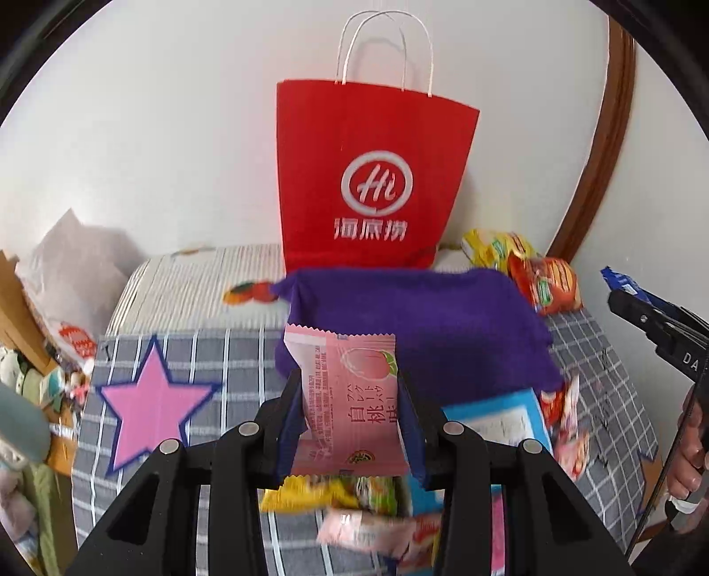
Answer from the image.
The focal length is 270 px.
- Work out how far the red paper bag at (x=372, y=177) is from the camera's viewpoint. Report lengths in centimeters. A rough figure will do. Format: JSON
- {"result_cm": 28}
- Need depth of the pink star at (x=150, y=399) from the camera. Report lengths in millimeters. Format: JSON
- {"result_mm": 237}
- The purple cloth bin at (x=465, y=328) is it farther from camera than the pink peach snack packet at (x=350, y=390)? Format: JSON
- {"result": true}
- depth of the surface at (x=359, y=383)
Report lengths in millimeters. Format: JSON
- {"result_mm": 107}
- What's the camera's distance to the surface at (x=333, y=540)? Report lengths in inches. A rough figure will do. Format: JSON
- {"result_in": 7}
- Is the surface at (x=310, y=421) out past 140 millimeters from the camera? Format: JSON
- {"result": false}
